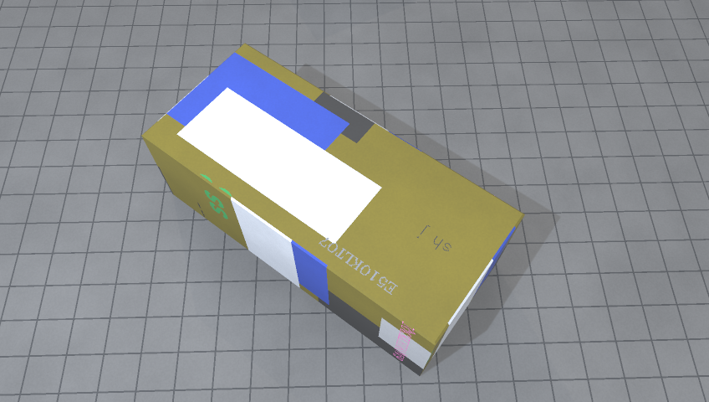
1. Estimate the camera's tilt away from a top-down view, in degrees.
28
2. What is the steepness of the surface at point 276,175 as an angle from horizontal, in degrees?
0
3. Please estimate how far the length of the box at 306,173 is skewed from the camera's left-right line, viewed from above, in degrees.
37
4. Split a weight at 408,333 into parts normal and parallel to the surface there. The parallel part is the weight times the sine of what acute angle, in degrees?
90
